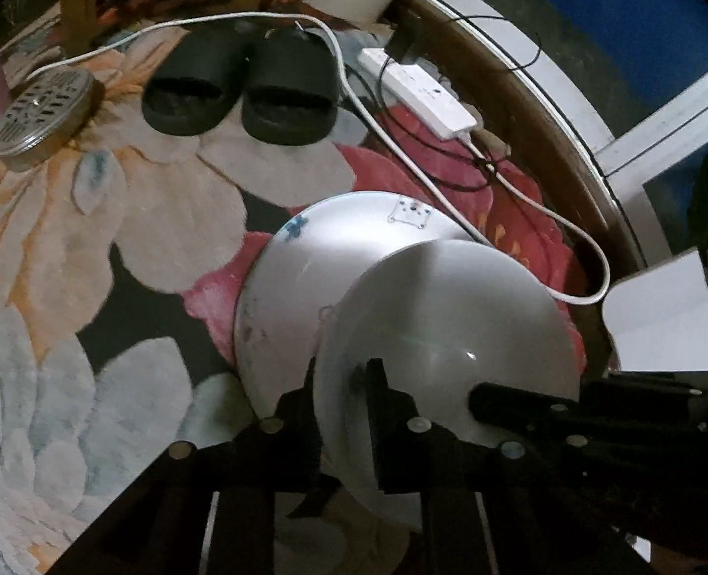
**Question:** Tell me the distance from the viewpoint to the larger patterned plate at (333, 238).
**Answer:** 19.8 cm

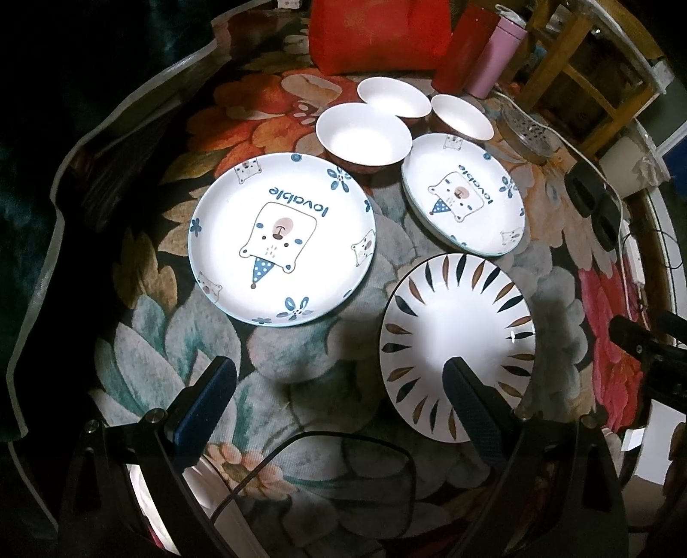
**Question:** Tell me the distance from the viewpoint to the leaf-pattern plate at (457, 343).
**Answer:** 26.7 cm

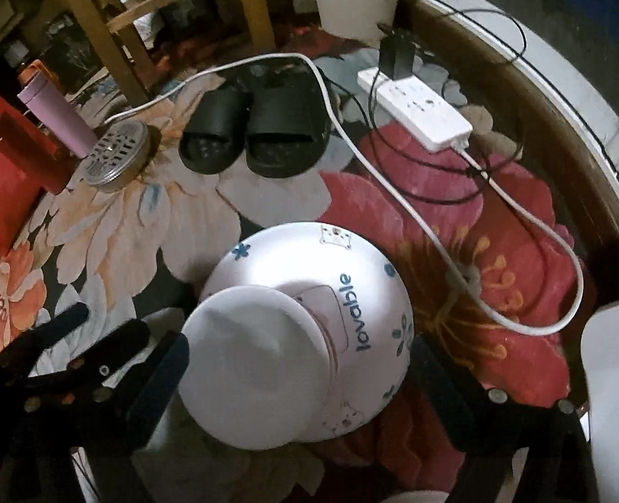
**Question:** Tell me the distance from the viewpoint to the larger bowl at (346, 290).
**Answer:** 25.2 cm

